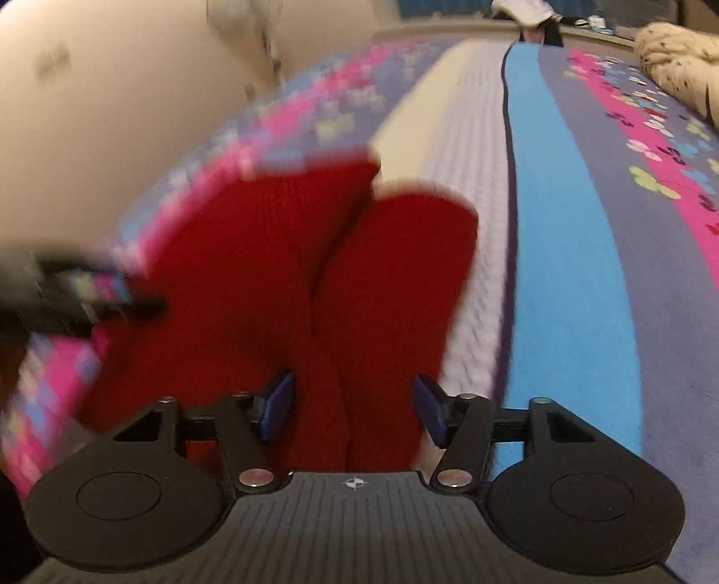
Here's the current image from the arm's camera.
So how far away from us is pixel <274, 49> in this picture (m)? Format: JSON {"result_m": 1.535}
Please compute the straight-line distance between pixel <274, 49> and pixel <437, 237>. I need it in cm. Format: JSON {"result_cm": 202.2}
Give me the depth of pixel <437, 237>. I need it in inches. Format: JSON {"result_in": 8.7}
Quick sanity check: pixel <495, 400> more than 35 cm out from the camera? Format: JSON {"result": false}
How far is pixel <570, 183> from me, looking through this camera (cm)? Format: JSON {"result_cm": 30.8}
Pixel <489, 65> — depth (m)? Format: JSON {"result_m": 0.705}
